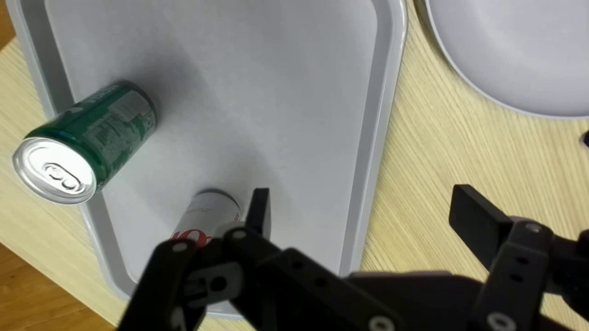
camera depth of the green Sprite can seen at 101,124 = 23.7 cm
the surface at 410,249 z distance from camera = 37.5 cm
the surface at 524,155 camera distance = 30.7 cm
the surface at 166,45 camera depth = 27.9 cm
